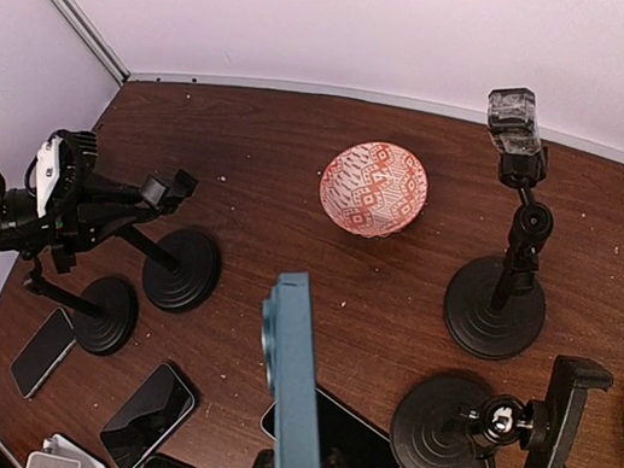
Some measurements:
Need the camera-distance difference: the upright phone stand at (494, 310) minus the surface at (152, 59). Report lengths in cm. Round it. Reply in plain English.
I'd say -34 centimeters.

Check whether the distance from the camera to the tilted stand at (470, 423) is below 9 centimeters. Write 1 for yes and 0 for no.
0

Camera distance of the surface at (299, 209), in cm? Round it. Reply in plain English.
51 centimeters from the camera.

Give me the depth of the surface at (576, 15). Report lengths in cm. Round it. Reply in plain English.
Roughly 33 centimeters.

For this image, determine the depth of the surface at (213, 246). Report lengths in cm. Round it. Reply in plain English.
51 centimeters or so.

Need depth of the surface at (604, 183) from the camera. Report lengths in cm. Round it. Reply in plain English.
The camera is 43 centimeters from the surface at (604, 183).

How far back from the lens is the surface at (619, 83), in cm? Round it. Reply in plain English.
Close to 37 centimeters.

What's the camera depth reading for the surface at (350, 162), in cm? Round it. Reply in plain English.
Around 47 centimeters.

